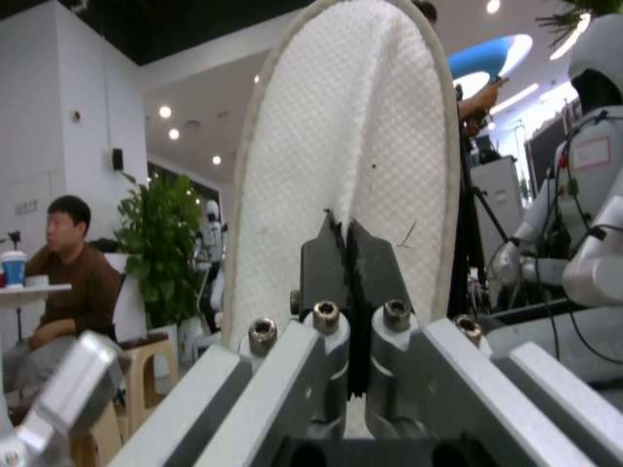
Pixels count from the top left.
(1) Where along the depth axis is the spot at <206, 49>, counting from the camera? Roughly is fine.
Solution: The spot at <206, 49> sits about 3.8 m away.
(2) how far away is the spot at <149, 39> from the spot at <435, 85>
Roughly is fine.
Solution: Roughly 4.6 m.
(3) I'm wondering how far the white slipper located at <343, 148> is from the spot at <81, 190>. Roughly is fine.
Solution: It comes to 3.4 m.
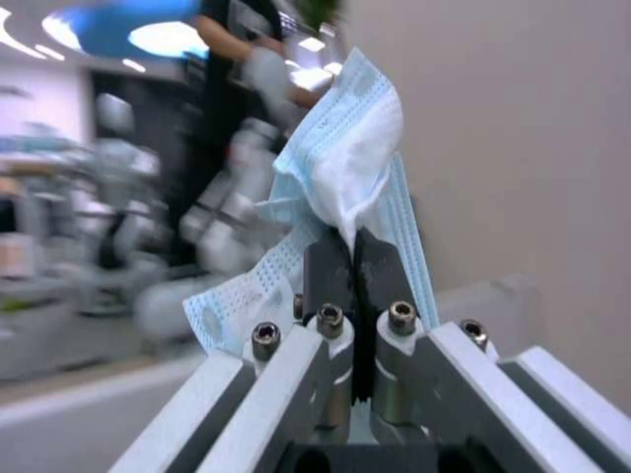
(4) Where along the depth axis is the spot at <504, 219>, counting from the camera? Roughly is fine.
Solution: The spot at <504, 219> sits about 1.2 m away.
(5) how far away is the light blue face mask located at <348, 151> from the spot at <585, 196>
Roughly is fine.
Solution: Roughly 1.2 m.
(6) I'm wondering how far the spot at <79, 169> is from the spot at <605, 119>. Roughly is fine.
Solution: It comes to 2.7 m.
